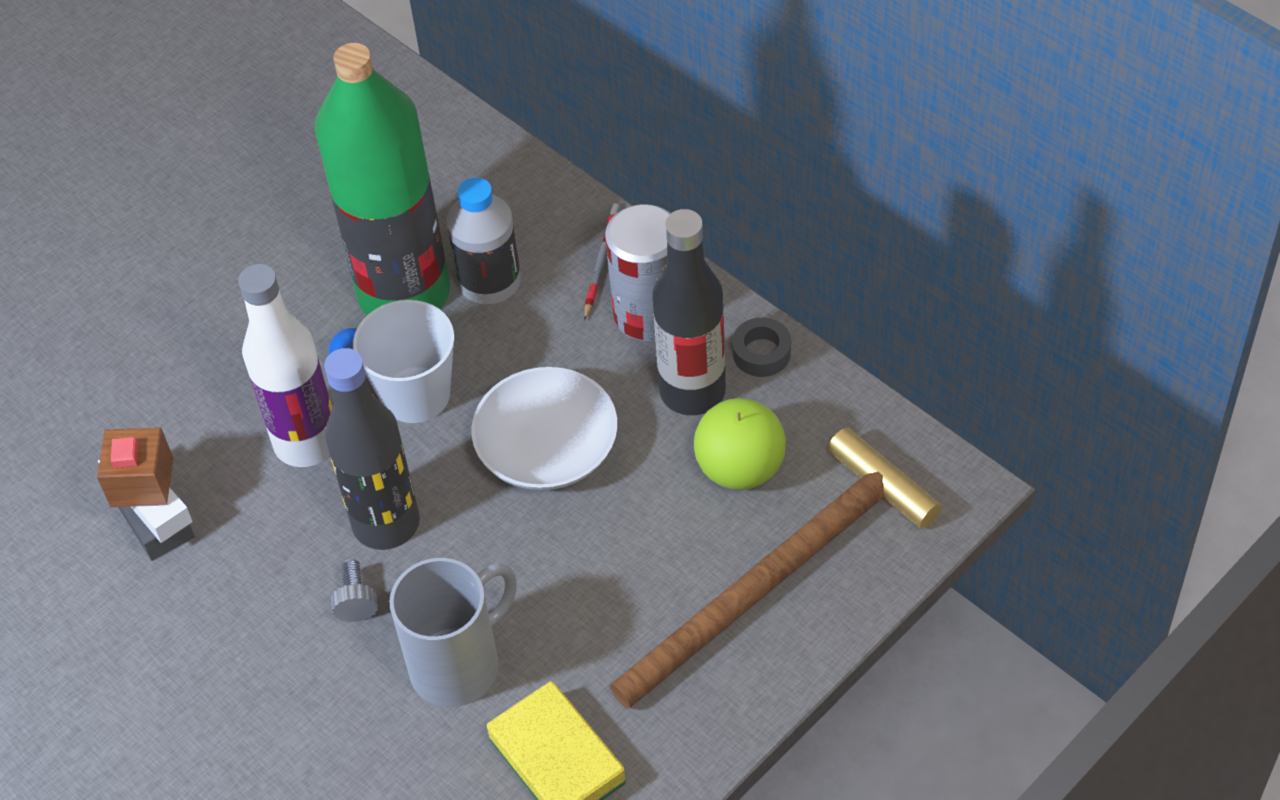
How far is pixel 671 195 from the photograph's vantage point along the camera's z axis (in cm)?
277.9

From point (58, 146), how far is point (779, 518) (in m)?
0.836

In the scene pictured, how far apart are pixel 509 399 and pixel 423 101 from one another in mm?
394

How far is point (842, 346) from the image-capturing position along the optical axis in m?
2.708

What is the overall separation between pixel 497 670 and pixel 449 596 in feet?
0.250

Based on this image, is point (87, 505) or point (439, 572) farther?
point (87, 505)

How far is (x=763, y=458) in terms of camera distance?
1.889 m

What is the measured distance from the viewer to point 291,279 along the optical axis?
2099 millimetres

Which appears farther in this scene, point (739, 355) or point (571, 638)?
point (739, 355)

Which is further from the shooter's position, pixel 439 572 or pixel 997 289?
pixel 997 289

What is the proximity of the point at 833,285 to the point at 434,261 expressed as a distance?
2.425ft

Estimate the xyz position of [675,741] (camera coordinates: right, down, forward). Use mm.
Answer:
(29, 276, 1801)

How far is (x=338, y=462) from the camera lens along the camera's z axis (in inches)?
71.73

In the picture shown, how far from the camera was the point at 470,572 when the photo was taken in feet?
5.810

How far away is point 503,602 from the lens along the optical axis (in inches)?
72.43

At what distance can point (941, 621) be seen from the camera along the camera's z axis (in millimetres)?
2879

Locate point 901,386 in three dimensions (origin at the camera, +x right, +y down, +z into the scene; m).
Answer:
(0.313, -0.016, 2.665)

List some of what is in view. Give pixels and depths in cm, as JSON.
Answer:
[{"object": "bowl", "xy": [544, 428], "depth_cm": 198.1}, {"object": "cube", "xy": [140, 477], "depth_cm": 185.7}]
